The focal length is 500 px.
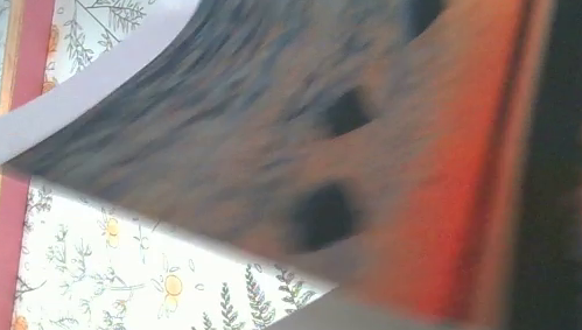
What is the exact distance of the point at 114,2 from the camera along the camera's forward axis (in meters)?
0.29

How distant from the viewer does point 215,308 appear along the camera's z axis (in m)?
0.24

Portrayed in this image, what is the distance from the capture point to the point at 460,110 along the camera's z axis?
17.9 cm

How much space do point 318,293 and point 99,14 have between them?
8.18 inches

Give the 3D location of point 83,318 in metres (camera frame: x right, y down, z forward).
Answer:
(-0.131, 0.097, 0.300)

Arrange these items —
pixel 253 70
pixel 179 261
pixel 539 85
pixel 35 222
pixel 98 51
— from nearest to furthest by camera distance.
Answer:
pixel 539 85 < pixel 253 70 < pixel 179 261 < pixel 98 51 < pixel 35 222

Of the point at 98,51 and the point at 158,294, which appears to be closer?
the point at 158,294

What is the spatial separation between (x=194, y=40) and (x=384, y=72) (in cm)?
10.5

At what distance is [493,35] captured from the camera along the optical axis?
17.6 cm

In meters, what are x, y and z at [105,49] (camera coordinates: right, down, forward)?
(-0.108, -0.067, 0.293)

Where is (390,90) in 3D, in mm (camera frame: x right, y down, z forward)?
(37, -28, 194)

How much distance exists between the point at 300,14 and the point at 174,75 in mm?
77

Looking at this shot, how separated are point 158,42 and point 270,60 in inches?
2.99

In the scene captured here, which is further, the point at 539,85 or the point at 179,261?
the point at 179,261

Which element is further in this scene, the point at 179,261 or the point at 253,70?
the point at 179,261

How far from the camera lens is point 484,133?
0.17m

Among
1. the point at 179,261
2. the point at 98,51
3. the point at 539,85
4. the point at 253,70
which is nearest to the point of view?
the point at 539,85

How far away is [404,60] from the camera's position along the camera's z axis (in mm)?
193

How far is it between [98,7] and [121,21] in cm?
2.5

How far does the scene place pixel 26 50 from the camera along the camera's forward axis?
0.31 meters

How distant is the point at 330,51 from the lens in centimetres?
21.0

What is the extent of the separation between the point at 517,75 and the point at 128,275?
218 mm

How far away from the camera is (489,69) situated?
17.6 cm
